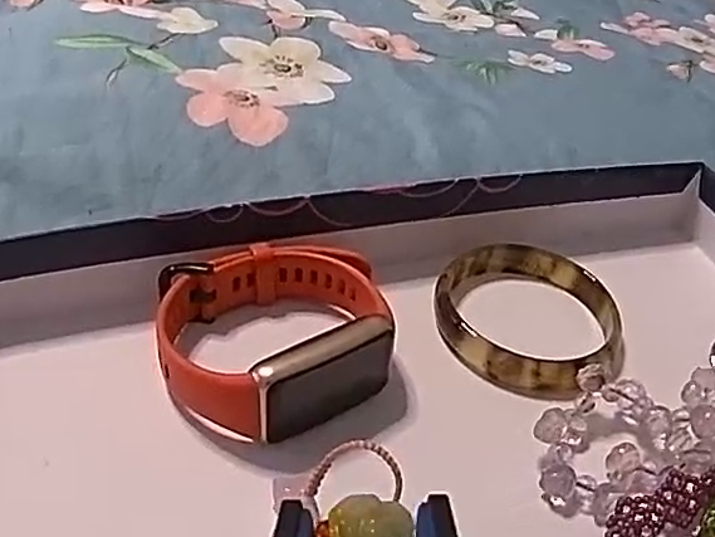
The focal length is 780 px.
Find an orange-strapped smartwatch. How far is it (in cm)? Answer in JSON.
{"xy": [273, 401], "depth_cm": 19.0}
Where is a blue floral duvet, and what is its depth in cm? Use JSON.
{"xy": [49, 9], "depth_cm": 50.9}
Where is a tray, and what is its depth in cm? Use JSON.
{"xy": [42, 521], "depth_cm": 17.6}
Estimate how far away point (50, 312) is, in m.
0.22
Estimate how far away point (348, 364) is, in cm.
20.1
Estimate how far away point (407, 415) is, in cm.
21.5
